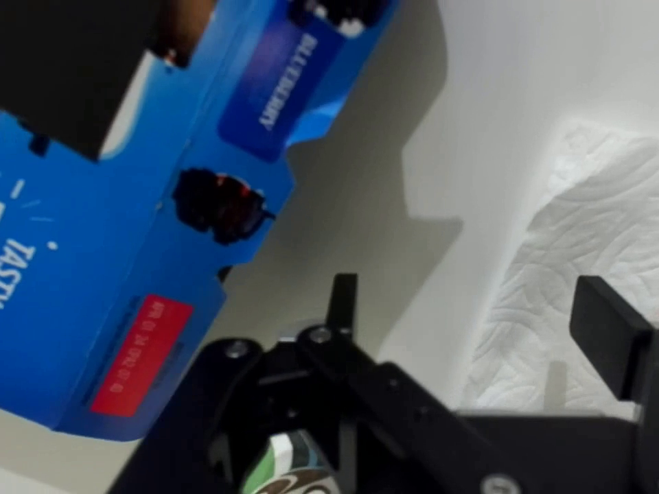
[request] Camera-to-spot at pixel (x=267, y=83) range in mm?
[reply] 116
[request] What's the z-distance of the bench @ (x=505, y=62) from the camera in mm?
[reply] 155
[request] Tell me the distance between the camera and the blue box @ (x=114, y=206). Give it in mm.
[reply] 131
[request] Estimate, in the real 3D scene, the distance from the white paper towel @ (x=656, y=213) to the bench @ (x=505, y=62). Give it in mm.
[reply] 79
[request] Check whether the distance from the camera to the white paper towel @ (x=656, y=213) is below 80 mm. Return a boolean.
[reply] False
